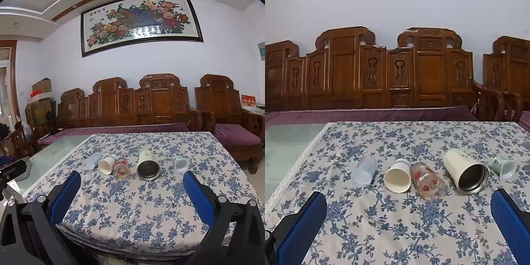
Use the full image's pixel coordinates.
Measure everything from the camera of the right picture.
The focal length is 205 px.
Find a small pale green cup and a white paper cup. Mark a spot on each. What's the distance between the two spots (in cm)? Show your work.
Small pale green cup: at (504, 167), depth ≈ 54.7 cm
White paper cup: at (398, 177), depth ≈ 50.7 cm
Offset in the image plane ≈ 30.7 cm
Depth offset = 54.7 - 50.7 = 4.0 cm
Distance = √(offset in the image plane² + depth offset²) = √(30.7² + 4.0²) = 31.0 cm
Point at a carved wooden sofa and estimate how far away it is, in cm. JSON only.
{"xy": [376, 81], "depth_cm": 157.4}
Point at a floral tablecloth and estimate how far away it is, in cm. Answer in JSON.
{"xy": [409, 241], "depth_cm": 37.3}
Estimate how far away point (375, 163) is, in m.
0.584
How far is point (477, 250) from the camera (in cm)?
34.1
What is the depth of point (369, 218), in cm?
42.4
